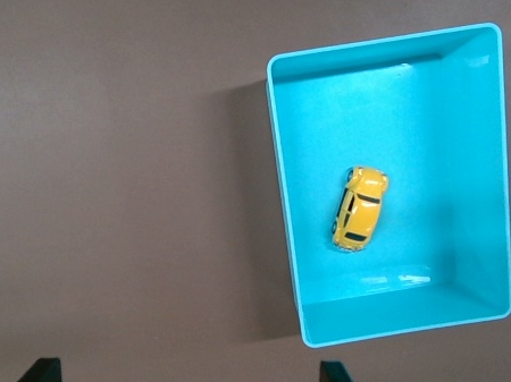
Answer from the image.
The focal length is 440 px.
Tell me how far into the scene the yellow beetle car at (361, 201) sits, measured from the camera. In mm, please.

about 535 millimeters

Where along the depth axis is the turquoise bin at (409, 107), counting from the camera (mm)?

about 552 millimeters

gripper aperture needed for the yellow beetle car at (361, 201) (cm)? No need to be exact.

about 5 centimeters

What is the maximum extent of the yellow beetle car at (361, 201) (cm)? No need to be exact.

about 11 centimeters

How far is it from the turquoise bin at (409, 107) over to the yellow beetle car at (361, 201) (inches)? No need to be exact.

about 5 inches

